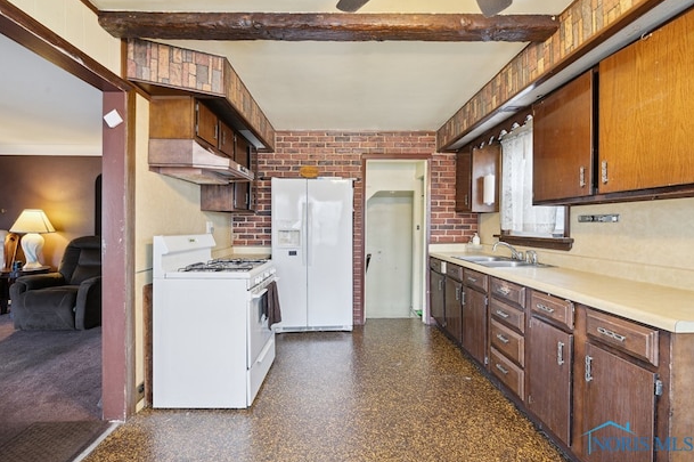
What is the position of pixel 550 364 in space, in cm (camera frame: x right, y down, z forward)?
(106, 70, 186)

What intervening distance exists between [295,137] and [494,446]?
3.61 metres

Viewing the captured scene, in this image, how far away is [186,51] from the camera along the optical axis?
233 centimetres

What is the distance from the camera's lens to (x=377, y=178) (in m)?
4.98

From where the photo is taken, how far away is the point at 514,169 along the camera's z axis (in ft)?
11.3

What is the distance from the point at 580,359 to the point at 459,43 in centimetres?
192

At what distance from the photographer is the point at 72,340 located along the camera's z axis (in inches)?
142

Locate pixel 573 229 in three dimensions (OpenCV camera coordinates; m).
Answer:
(1.66, -0.01, 2.61)

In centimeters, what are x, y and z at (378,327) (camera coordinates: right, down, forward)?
(38, 114, 418)

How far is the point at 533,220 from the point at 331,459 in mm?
2520

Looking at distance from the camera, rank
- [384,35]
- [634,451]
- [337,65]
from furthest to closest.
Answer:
[337,65]
[384,35]
[634,451]

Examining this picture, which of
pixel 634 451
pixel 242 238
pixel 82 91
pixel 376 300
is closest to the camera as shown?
pixel 634 451

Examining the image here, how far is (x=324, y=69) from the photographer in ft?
8.58

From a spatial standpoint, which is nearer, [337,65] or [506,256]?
[337,65]

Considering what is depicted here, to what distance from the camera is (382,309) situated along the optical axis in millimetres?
5378

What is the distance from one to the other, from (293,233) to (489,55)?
249 centimetres

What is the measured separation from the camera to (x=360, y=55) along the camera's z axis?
2.41m

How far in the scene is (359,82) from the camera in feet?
9.43

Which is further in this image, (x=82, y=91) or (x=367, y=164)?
(x=367, y=164)

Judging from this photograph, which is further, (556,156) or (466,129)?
(466,129)

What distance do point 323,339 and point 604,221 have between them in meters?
2.69

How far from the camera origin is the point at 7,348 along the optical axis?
3.34m

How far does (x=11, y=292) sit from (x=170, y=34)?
380 cm
